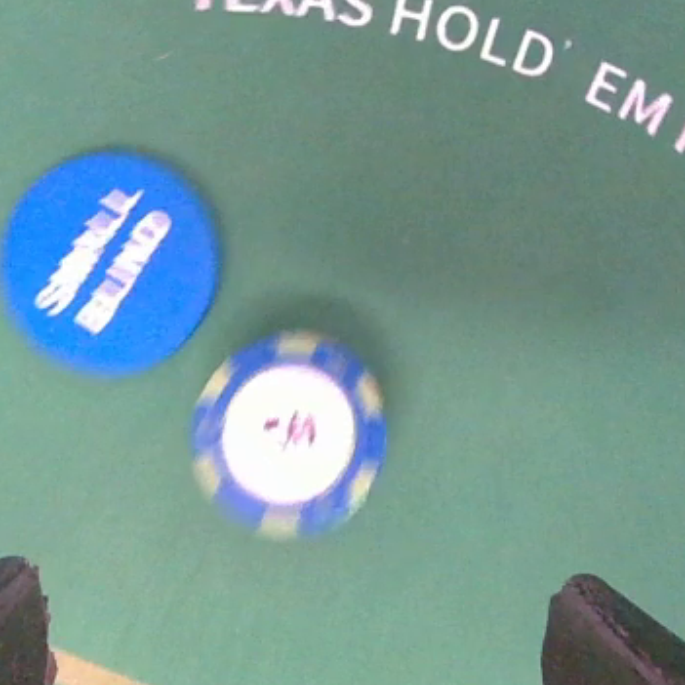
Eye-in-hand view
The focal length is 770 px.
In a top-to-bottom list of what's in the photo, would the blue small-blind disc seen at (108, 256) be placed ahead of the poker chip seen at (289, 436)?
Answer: yes
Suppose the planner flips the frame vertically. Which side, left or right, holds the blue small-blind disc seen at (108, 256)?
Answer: left
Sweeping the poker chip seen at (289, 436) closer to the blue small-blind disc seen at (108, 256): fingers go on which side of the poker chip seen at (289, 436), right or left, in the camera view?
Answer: right
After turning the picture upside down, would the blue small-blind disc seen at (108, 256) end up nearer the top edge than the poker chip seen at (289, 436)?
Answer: no
